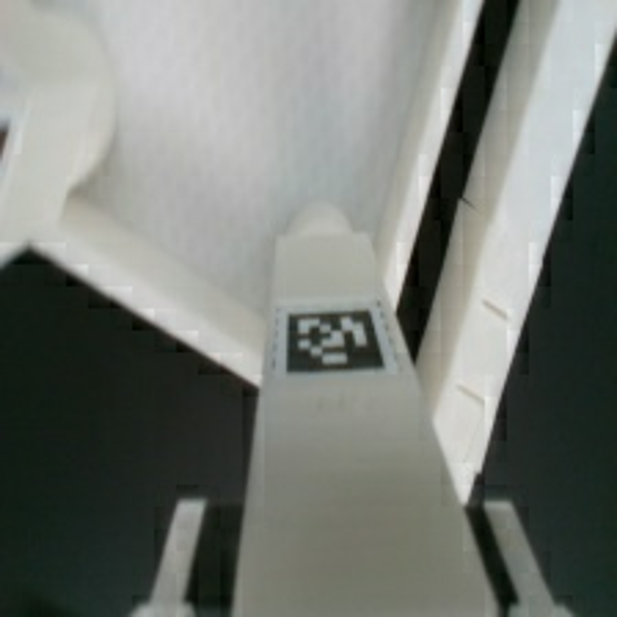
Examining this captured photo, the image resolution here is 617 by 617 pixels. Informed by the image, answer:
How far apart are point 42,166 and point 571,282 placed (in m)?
0.20

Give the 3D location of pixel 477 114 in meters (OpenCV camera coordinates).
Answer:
(0.065, -0.042, 0.171)

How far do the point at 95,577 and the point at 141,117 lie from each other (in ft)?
0.41

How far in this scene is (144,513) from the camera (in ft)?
0.65

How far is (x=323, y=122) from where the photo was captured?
17.0 cm

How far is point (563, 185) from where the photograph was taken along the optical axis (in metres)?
0.15

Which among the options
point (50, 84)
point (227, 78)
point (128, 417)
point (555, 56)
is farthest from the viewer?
point (128, 417)

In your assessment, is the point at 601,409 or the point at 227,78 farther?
the point at 601,409

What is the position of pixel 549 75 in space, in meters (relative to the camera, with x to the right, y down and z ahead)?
(0.077, -0.042, 0.142)

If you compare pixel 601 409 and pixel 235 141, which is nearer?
pixel 235 141

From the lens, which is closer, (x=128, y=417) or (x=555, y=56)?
(x=555, y=56)

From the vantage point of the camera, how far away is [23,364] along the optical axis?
18.7 cm

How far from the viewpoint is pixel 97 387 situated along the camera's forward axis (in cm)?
18.8

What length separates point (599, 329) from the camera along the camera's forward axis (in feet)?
0.61

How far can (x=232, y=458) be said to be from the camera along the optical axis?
0.20 metres

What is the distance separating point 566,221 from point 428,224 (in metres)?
0.06

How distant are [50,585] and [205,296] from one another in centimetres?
11.8

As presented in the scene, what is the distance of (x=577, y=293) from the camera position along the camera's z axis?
7.24 inches

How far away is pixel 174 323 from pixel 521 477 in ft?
0.51

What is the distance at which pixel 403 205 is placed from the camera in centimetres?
15.0

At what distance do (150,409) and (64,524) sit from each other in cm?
5.4

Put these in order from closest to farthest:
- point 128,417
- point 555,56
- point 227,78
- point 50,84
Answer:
point 50,84 → point 555,56 → point 227,78 → point 128,417

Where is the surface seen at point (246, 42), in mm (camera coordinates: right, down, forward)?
(-25, -55, 164)
